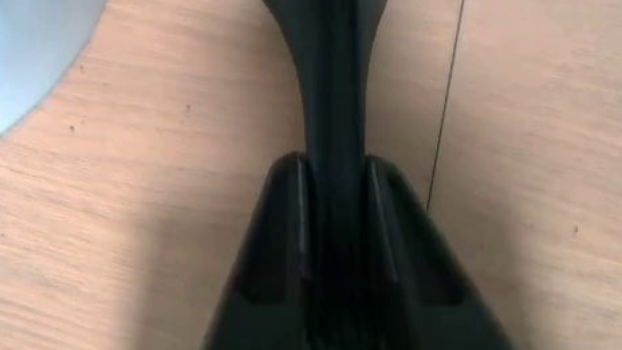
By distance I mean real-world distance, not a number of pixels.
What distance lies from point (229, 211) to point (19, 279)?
7.1 cm

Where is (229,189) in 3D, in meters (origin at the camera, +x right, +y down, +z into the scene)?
(-0.029, 0.005, 0.156)

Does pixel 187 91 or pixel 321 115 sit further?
pixel 187 91

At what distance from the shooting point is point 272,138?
16.0cm

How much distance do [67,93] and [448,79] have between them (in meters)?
0.141

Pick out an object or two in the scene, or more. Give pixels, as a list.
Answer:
- spoon [325, 23]

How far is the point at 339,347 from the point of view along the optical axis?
0.352ft

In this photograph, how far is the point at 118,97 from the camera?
16.2 cm

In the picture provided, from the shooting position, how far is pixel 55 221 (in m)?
0.147

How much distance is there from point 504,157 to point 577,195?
0.030 metres

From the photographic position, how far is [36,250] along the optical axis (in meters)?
0.143

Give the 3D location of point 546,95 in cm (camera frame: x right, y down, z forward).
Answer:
(8.9, -3.0, 16.8)

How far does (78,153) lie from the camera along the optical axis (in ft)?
0.512

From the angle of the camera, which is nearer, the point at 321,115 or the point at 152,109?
the point at 321,115

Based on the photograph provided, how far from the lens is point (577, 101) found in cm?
16.8

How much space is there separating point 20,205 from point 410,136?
0.458 ft

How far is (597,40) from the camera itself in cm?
17.0
